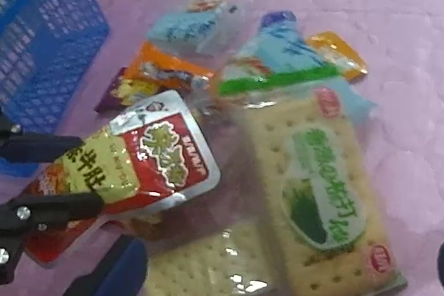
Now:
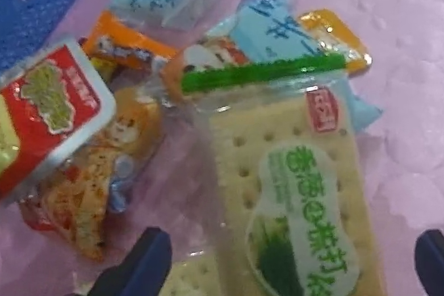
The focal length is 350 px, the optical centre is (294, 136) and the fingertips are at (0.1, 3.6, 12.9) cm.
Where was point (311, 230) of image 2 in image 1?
[327, 186]
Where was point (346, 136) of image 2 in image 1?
[345, 119]
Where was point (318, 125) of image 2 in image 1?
[325, 113]
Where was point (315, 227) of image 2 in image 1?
[330, 184]
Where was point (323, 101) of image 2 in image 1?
[327, 97]
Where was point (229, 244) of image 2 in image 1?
[267, 203]
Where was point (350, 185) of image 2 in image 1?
[353, 154]
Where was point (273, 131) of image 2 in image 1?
[293, 119]
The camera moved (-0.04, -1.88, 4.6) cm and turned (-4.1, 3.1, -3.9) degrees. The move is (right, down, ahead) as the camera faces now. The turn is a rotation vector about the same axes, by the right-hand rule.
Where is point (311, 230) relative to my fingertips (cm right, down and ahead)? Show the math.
Same point in image 1: (327, 186)
Lens distortion: small
Without the rotation = (327, 186) rotated by (4.1, -3.1, 3.9) degrees = (305, 162)
Parallax in y = 162 - 230 = -68 px
Pixels from centre = 162 - 136 = 26 px
Depth = (focal length · move down - pixels from centre · move ahead) / parallax = (350 · (-1.88) - 26 · 4.6) / (-68) = (-658 - 119.6) / (-68) = -777.6 / (-68) = 11.4 cm
Right of the camera = (x - centre x) · depth / focal length = (311 - 294) · 11.4 / 350 = 0.6 cm
Down from the camera = (y - centre y) · depth / focal length = (230 - 136) · 11.4 / 350 = 3.1 cm
From the fingertips = (right, down, depth) - fingertips = (0.6, 3.1, 11.4) - (0.1, 3.6, 12.9) = (0.5, -0.5, -1.5) cm
Is that point where the fingertips would close? yes
